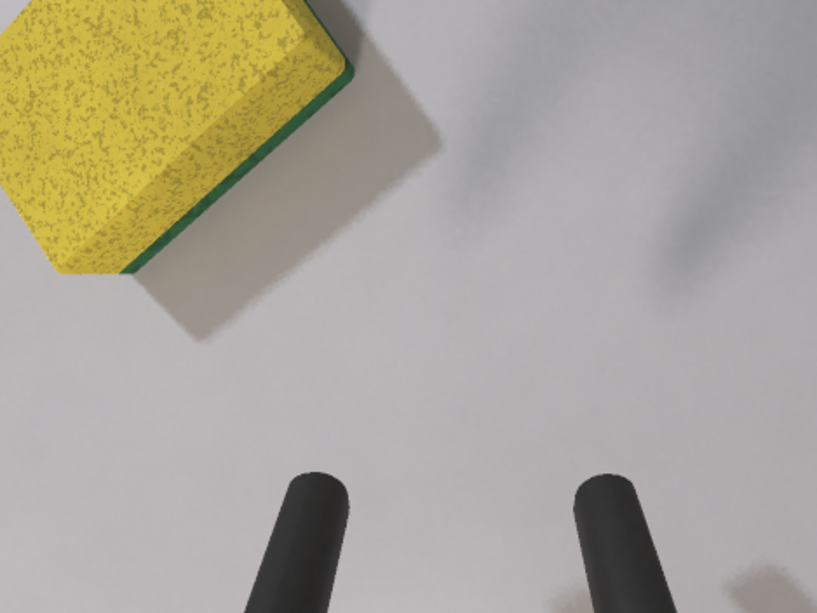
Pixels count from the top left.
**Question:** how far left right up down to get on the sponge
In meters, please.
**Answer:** 0.089 m left; 0.077 m up

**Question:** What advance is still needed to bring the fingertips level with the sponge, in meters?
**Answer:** ~0.080 m

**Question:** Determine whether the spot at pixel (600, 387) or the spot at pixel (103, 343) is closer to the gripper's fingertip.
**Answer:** the spot at pixel (600, 387)

